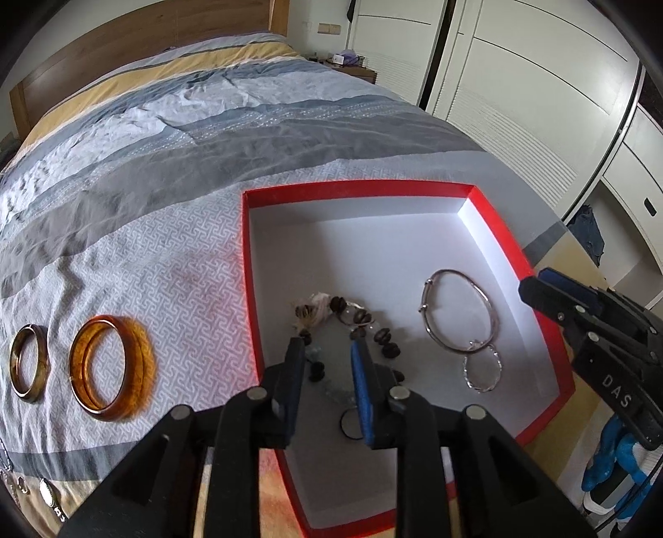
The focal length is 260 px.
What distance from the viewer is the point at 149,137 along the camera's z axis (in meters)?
0.295

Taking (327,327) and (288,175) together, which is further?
(288,175)

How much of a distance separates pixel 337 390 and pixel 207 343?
0.082m

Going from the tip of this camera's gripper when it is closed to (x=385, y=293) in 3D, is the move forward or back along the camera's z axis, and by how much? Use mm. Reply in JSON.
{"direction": "forward", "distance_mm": 42}

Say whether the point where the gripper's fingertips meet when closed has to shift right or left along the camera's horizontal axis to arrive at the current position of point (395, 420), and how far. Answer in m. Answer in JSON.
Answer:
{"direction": "right", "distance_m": 0.021}

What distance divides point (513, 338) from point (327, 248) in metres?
0.171

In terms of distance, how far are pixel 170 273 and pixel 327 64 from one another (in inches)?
65.94

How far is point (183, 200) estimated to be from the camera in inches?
7.87

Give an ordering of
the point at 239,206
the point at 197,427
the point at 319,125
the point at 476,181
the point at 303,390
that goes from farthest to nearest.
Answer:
the point at 319,125
the point at 476,181
the point at 239,206
the point at 303,390
the point at 197,427

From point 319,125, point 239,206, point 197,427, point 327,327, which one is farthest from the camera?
point 319,125

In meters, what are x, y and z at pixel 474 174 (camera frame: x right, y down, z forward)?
(0.205, -0.146, 0.292)

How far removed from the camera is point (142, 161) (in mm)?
246

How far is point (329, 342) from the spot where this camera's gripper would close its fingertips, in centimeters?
2.0

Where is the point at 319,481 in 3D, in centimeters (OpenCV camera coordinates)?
(-0.5, 11.0, 10.6)

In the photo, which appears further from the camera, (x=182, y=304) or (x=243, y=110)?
(x=243, y=110)

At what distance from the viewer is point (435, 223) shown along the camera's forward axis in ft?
0.706

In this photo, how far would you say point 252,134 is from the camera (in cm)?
28.5

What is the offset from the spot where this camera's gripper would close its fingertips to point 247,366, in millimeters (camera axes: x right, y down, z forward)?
(-46, 16, 5)

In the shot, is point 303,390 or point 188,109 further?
point 188,109

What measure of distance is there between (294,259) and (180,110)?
1.516 feet

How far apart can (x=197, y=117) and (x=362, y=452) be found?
502 mm

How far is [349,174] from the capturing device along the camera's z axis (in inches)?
9.38

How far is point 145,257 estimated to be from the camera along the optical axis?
0.163 meters

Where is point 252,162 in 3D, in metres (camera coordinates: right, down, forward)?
(-0.079, -0.122, 0.240)

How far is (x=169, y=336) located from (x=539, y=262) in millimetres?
348

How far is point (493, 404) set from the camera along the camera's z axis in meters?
0.136

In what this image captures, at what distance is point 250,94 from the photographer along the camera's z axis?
41.7cm
